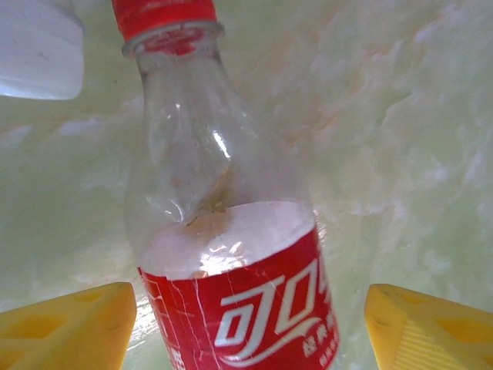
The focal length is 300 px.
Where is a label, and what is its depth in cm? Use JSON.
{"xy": [263, 315], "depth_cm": 8.1}
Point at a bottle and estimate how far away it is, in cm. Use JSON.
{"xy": [221, 227], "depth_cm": 8.2}
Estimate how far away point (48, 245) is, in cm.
11.6
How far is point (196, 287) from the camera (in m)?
0.079
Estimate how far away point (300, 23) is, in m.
0.139
